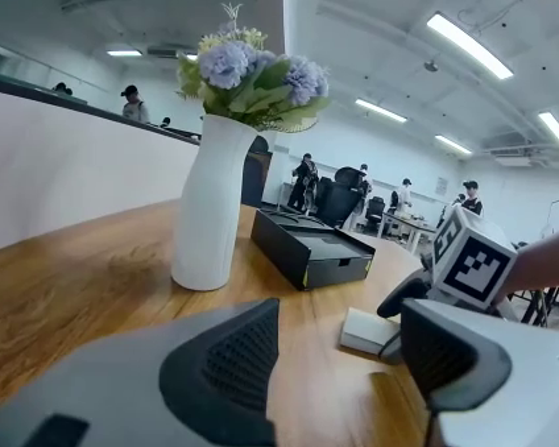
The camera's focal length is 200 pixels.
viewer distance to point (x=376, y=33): 1.89 m
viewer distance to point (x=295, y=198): 3.84 m
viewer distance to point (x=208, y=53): 0.15 m
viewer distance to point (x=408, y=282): 0.24 m
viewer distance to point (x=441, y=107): 2.96 m
